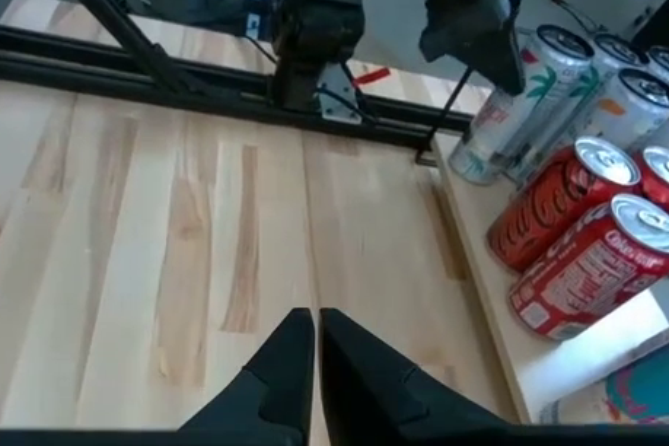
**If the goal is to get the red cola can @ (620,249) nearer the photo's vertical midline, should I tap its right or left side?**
Right

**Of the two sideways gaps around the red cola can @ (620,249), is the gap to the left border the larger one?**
Yes

